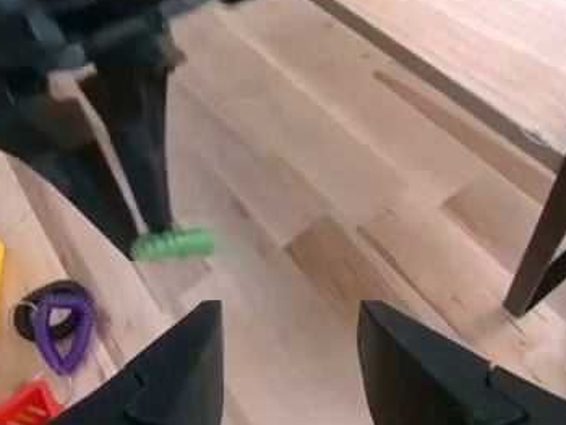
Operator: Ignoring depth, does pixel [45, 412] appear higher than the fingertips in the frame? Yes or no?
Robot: No.
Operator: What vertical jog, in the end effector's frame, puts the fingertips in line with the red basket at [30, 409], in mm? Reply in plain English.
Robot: Should be 142 mm down.
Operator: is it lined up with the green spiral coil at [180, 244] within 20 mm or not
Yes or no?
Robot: no
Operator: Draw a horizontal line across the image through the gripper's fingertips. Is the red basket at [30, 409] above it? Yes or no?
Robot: No.
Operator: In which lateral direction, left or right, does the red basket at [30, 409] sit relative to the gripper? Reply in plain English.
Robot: For the red basket at [30, 409], it's left.
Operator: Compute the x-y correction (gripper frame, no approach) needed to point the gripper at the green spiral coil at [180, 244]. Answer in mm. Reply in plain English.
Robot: It's 38 mm to the left and 23 mm down in the gripper's frame.
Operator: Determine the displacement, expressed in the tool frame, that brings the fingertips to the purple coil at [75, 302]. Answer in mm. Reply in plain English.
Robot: The hand-frame displacement from the fingertips to the purple coil at [75, 302] is 128 mm to the left, 114 mm down and 217 mm forward.
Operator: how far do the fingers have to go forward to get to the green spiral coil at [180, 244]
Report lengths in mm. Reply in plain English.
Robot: Something like 98 mm.
